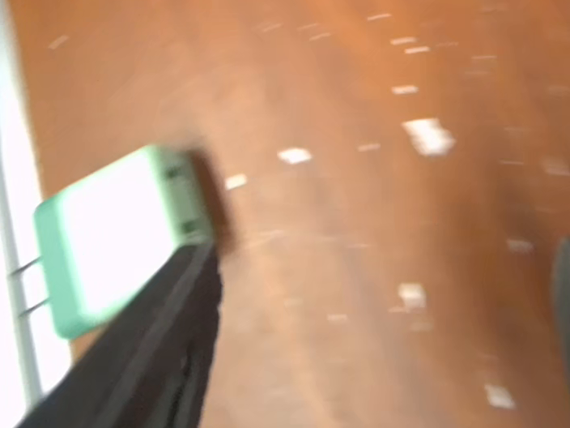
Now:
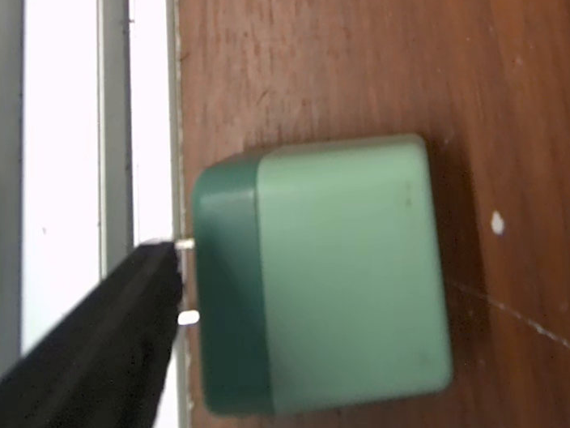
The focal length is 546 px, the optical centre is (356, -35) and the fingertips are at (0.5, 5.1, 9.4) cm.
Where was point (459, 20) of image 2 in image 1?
[191, 73]
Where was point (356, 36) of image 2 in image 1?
[137, 106]
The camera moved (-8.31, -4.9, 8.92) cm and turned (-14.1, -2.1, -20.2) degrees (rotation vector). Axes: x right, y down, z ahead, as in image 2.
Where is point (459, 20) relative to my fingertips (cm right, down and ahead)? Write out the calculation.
In image 1: (191, 73)
Lens distortion: small
With the camera's turn undone = (191, 73) rotated by (14.1, 2.1, 20.2) degrees = (210, -119)
Parallax in x = 210 - 459 = -249 px
Pixels from centre = 210 - 356 = -146 px
Depth = (focal length * move right - pixels from centre * move ahead) / parallax = (546 * (-8.31) - (-146) * 8.92) / (-249) = (-4537.26 - (-1302.32)) / (-249) = -3234.94 / (-249) = 13.0 cm
Right of the camera = (x - centre x) * depth / focal length = (459 - 356) * 13.0 / 546 = 2.5 cm
Down from the camera = (y - centre y) * depth / focal length = (20 - (-35)) * 13.0 / 546 = 1.3 cm
Offset = (right, down, depth) - fingertips = (2.5, 1.3, 13.0) - (0.5, 5.1, 9.4) = (2.0, -3.8, 3.6) cm
Between the fingers? no
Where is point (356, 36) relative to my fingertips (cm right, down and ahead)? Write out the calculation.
In image 1: (137, 106)
Lens distortion: small
With the camera's turn undone = (137, 106) rotated by (14.1, 2.1, 20.2) degrees = (152, -107)
Parallax in x = 152 - 356 = -204 px
Pixels from centre = 152 - 356 = -204 px
Depth = (focal length * move right - pixels from centre * move ahead) / parallax = (546 * (-8.31) - (-204) * 8.92) / (-204) = (-4537.26 - (-1819.68)) / (-204) = -2717.58 / (-204) = 13.3 cm
Right of the camera = (x - centre x) * depth / focal length = (356 - 356) * 13.3 / 546 = 0.0 cm
Down from the camera = (y - centre y) * depth / focal length = (36 - (-35)) * 13.3 / 546 = 1.7 cm
Offset = (right, down, depth) - fingertips = (0.0, 1.7, 13.3) - (0.5, 5.1, 9.4) = (-0.5, -3.4, 3.9) cm
Between the fingers? no
